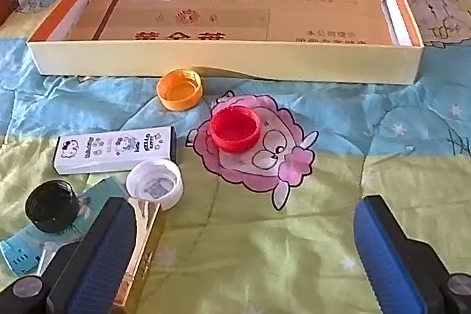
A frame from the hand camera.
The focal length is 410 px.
If the red cap at (235, 128) is going to bump into the white cap at (153, 179) by moving sideways, it has to move which way in the picture, right or left?
1) right 2) left
2
If you flipped this picture across its vertical axis, on which side of the red cap at (235, 128) would the white cap at (153, 179) be: right or left?
1) right 2) left
1
